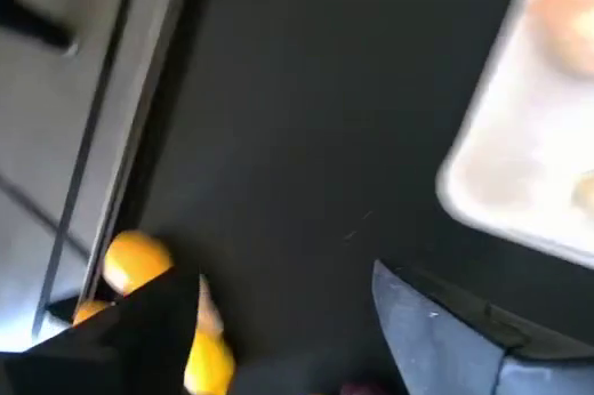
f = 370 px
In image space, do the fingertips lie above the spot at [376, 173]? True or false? False.
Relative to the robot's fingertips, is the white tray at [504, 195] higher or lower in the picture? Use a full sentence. In the picture, the white tray at [504, 195] appears higher than the robot's fingertips.
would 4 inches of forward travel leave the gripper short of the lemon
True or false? true
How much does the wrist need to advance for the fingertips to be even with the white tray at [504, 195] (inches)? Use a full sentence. For the fingertips to be even with the white tray, the arm must advance 5.4 inches.
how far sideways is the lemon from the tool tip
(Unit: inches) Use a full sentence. With respect to the gripper tips, the lateral displacement of the lemon is 5.0 inches left.
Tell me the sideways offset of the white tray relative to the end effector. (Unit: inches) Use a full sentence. To be in line with the white tray, the fingertips should slide 6.2 inches right.
